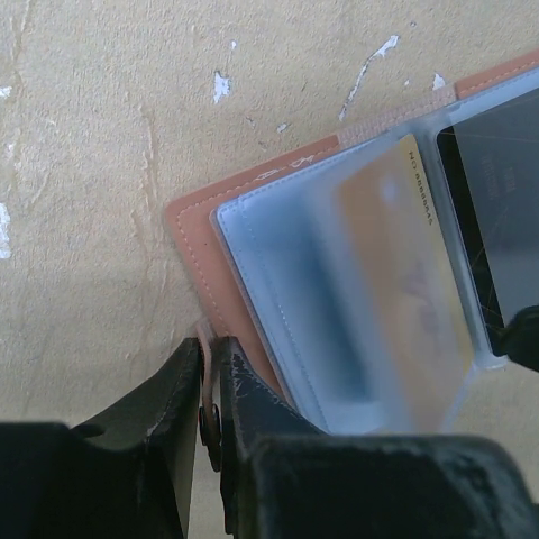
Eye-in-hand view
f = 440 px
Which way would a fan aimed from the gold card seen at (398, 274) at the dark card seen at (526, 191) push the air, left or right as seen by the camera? right
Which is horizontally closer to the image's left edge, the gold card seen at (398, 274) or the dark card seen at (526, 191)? the gold card
